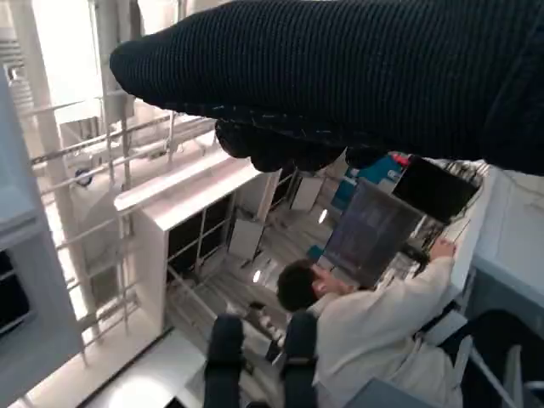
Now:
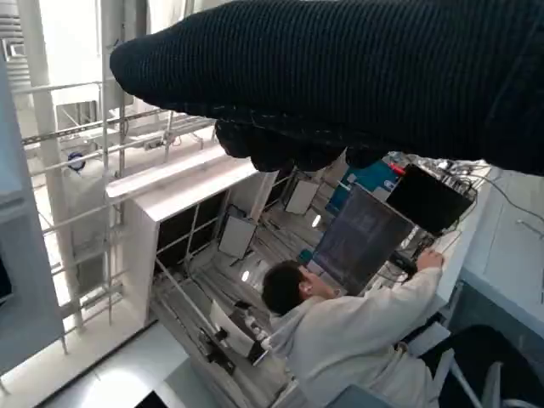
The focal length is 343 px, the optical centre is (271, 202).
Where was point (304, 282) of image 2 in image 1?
[317, 281]
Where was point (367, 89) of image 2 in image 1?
on the gripper
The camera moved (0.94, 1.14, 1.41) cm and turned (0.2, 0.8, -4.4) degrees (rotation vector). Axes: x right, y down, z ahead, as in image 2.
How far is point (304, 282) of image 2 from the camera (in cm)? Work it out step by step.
In image 1: (317, 281)
Lens distortion: small
Without the rotation = (317, 281) rotated by (-0.2, -0.8, 4.4) degrees = (306, 285)
Disparity in y = 285 - 282 = 3 px, too small to triangulate
Depth by eye ≈ 115.9 cm
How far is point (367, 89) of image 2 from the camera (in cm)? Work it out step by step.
In image 1: it moves with the camera, so can't triangulate
Depth by eye ≈ 6.5 cm
